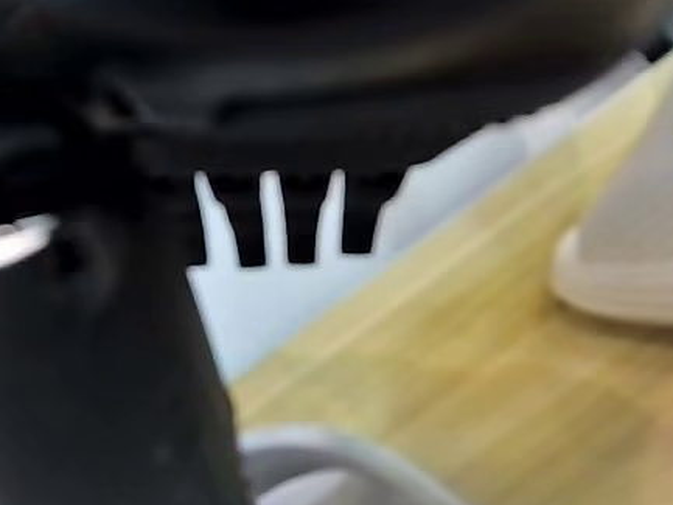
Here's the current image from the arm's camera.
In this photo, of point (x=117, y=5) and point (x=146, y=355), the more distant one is point (x=146, y=355).
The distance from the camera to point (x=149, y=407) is 7 cm.
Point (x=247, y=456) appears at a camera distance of 17 cm.
